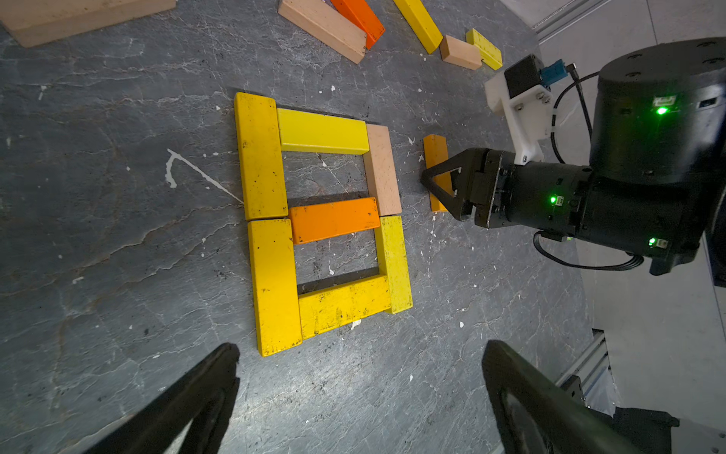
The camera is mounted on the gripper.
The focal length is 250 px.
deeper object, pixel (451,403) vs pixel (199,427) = pixel (451,403)
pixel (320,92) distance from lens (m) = 0.25
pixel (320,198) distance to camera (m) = 0.23
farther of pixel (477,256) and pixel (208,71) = pixel (477,256)
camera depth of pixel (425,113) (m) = 0.33
